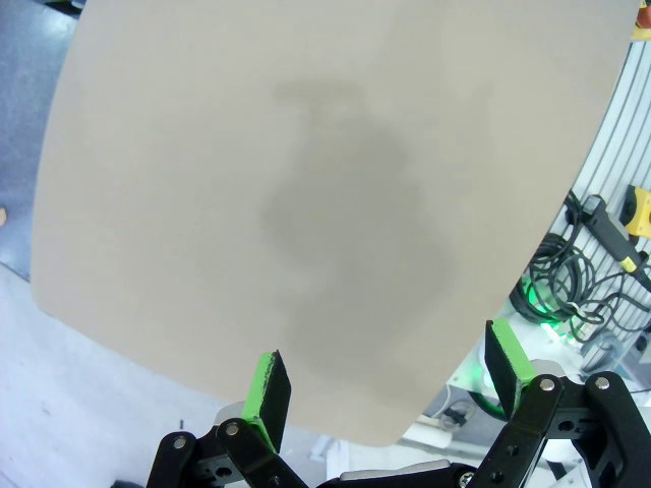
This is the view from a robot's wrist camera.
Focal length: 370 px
How far away does the spot at column 389, row 38 sit from the point where this was shot?
A: 0.314 m B: 0.542 m
Answer: A
Checking: how far is the spot at column 173, row 57 from my camera right now?
A: 0.170 m B: 0.319 m C: 0.597 m D: 1.116 m
Answer: B
Depth-wise, which is further back, the spot at column 546, row 48 or the spot at column 56, row 244?
A: the spot at column 56, row 244 B: the spot at column 546, row 48
Answer: A
Compare the depth of the spot at column 547, row 385 and the spot at column 429, row 191. Which is farther?
A: the spot at column 547, row 385 B: the spot at column 429, row 191
Answer: B
Quick one: depth of the spot at column 176, row 99?
A: 0.205 m B: 0.335 m
Answer: B
